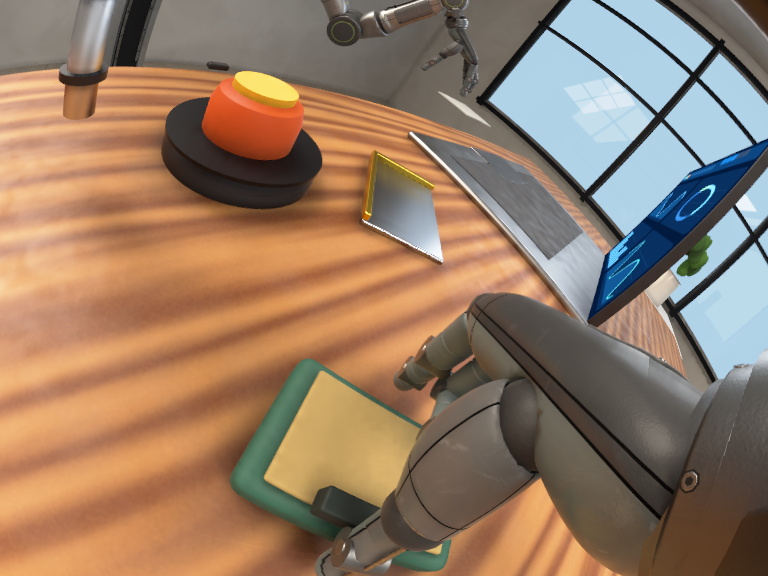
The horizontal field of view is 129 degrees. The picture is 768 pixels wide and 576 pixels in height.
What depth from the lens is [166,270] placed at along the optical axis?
0.20 meters

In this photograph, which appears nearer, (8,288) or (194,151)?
(8,288)

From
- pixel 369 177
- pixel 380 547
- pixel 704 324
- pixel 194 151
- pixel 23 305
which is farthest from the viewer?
pixel 704 324

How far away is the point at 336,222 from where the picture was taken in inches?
13.38

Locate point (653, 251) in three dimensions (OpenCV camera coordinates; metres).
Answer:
(0.517, -0.070, 0.512)

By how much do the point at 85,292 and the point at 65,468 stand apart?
107mm

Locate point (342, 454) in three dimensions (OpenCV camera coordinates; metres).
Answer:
(-0.021, 0.085, 0.160)

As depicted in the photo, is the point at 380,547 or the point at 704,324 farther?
the point at 704,324

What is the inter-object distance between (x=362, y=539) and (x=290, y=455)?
0.181ft

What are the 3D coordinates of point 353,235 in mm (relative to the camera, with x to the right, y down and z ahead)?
(-31, -53, 341)

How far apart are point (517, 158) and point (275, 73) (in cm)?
238.5

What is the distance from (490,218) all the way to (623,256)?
484 mm

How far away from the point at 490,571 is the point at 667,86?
365.7 centimetres

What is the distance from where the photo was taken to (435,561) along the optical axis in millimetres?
145

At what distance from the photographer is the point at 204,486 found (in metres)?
0.14

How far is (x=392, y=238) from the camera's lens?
370 millimetres

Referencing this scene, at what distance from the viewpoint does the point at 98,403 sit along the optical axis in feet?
0.42

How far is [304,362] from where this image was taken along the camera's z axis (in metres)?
0.19

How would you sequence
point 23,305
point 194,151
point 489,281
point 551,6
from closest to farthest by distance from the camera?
1. point 23,305
2. point 194,151
3. point 489,281
4. point 551,6

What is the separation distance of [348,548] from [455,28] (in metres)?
1.04

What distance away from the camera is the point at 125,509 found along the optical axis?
0.10m

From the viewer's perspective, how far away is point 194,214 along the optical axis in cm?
24.3

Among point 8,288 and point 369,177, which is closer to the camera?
point 8,288
